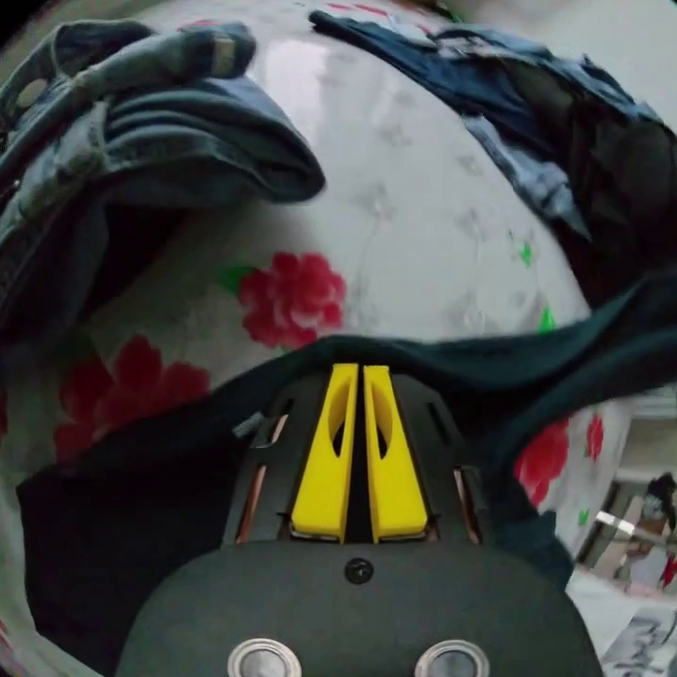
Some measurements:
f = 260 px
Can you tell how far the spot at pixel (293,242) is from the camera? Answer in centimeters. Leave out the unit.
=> 22.6
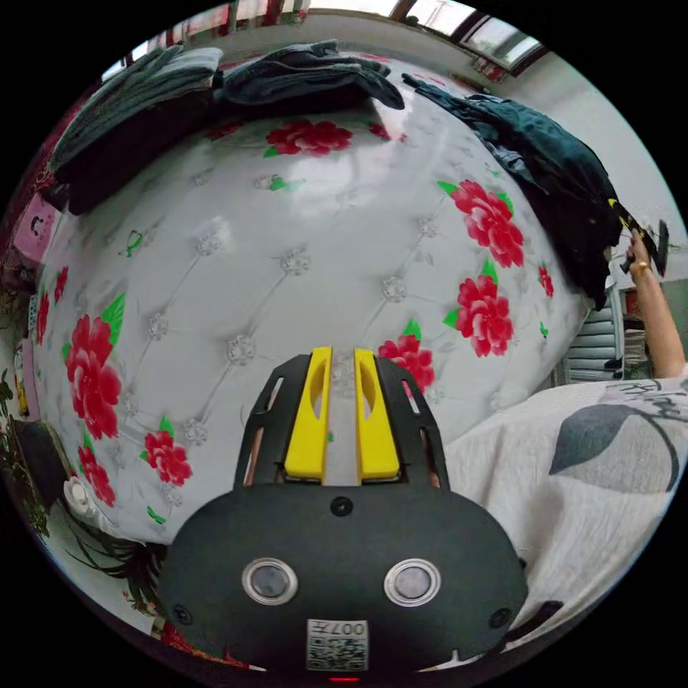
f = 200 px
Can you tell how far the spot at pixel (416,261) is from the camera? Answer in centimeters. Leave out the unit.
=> 26.7
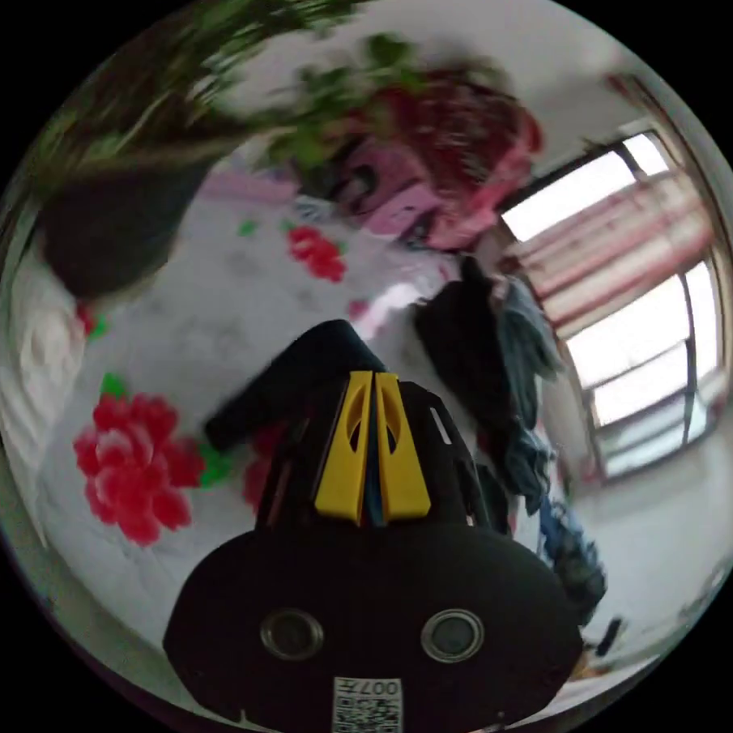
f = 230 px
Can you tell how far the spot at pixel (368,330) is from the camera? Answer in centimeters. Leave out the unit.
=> 48.7
